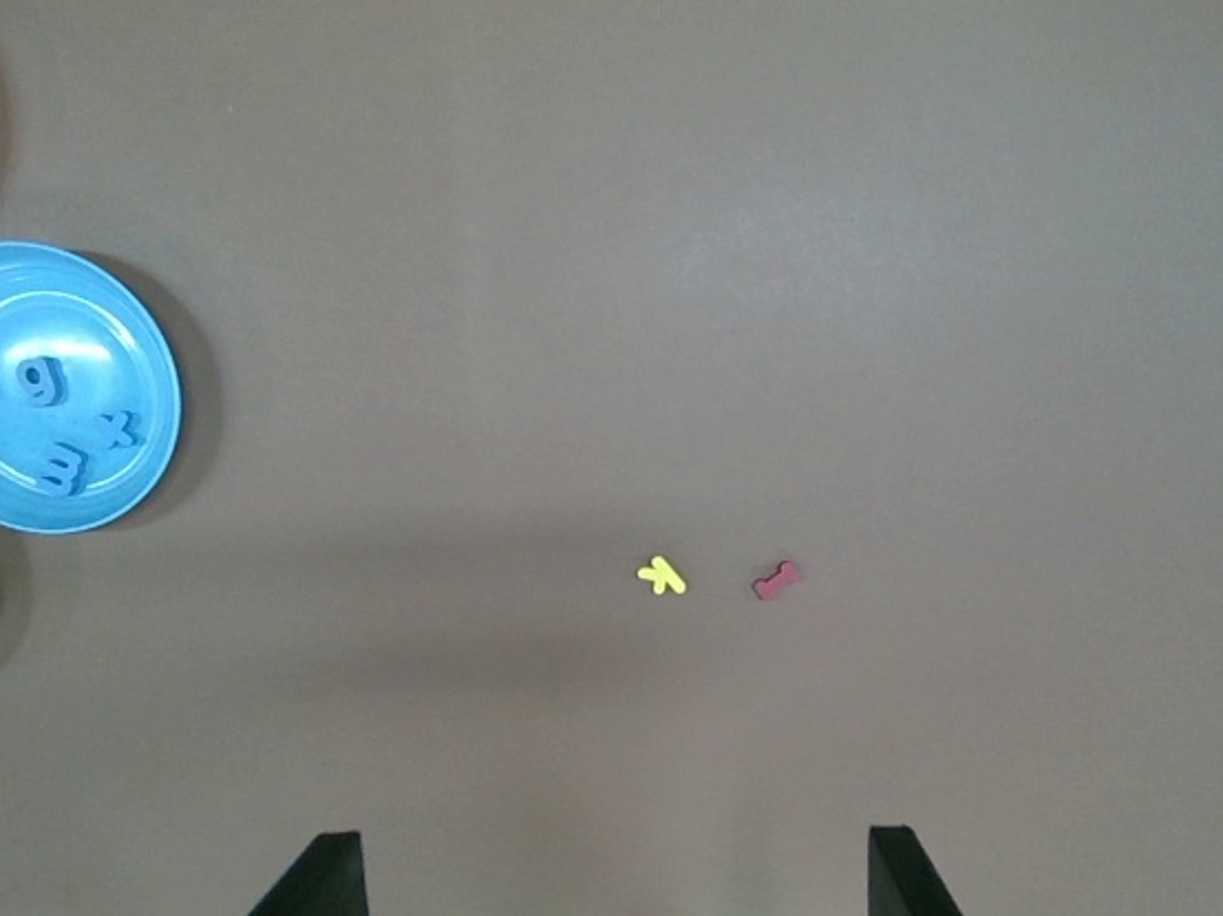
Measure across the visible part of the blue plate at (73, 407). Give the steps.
Physical span ≈ 19.1 cm
Opposite edges: (71, 254), (71, 530)
Span in pixels = 530 - 254 = 276 px
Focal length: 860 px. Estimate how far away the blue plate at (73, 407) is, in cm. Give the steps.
Depth = focal length · physical span / span in pixels = 860 · 19.1 / 276 = 59.5 cm
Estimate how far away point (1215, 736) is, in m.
0.668
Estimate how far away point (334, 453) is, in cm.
61.8
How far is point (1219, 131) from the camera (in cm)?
58.1
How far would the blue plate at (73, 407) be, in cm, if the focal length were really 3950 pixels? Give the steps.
Depth = focal length · physical span / span in pixels = 3950 · 19.1 / 276 = 273.4 cm
